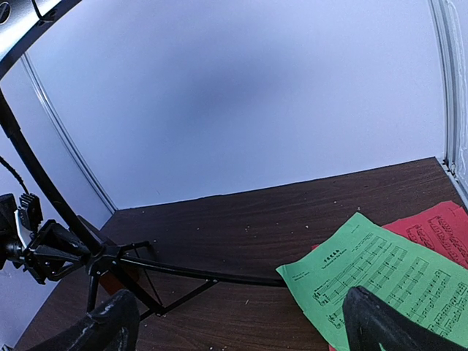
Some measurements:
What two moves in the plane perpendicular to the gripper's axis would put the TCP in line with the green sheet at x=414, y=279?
25.7 cm right, 16.4 cm down.
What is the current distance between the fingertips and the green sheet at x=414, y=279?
Around 33.1 cm.
